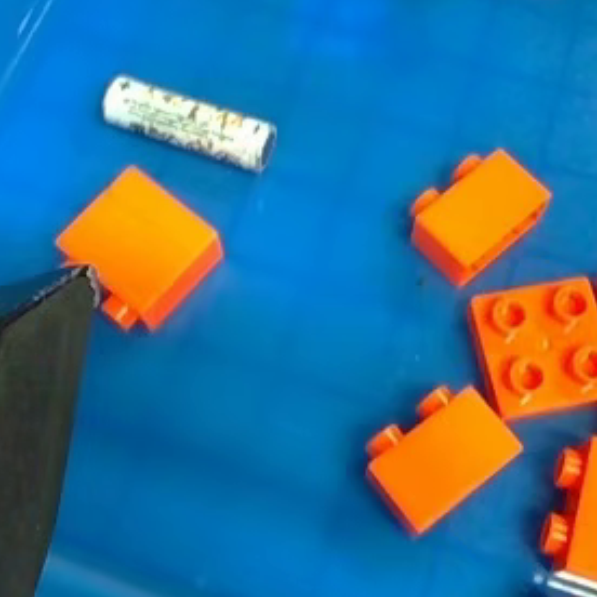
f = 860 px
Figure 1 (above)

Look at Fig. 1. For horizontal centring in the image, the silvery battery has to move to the right.
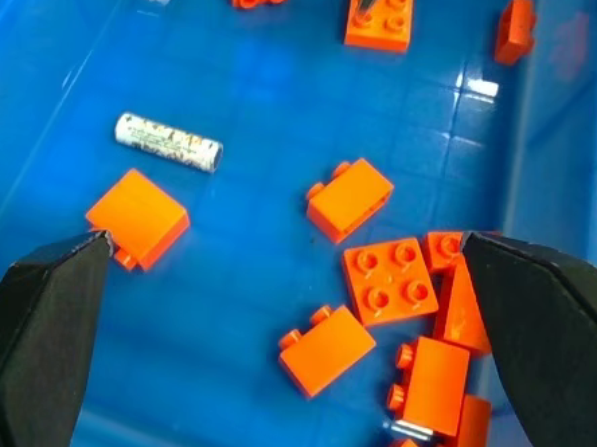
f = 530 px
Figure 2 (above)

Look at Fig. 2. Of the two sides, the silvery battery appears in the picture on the left.
